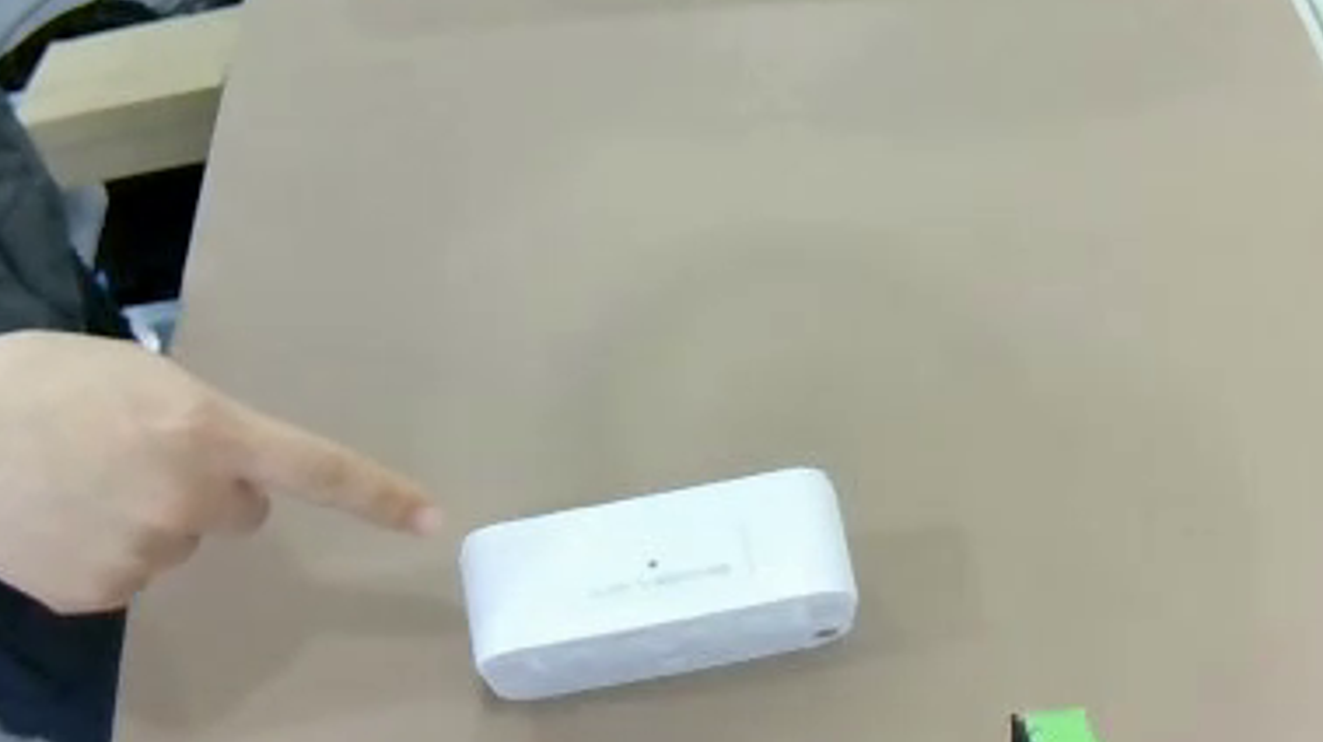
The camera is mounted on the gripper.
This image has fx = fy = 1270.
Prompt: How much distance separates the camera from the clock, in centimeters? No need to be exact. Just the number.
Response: 43

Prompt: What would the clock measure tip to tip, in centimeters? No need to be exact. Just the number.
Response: 13

